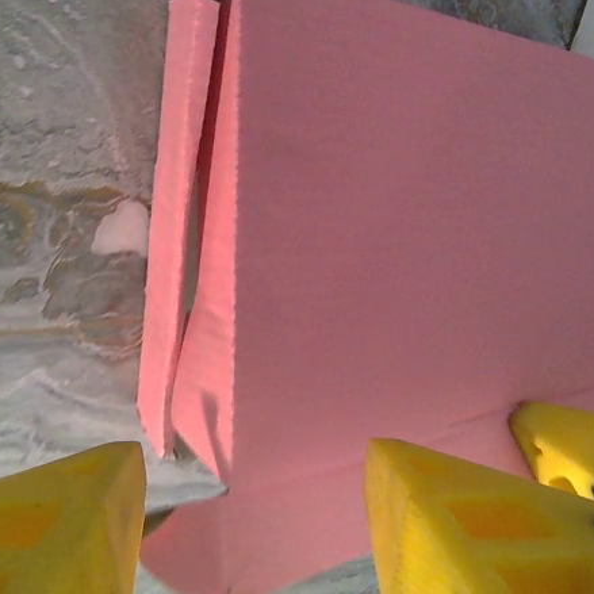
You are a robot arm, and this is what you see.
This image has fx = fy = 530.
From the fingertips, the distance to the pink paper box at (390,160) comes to 4 inches.
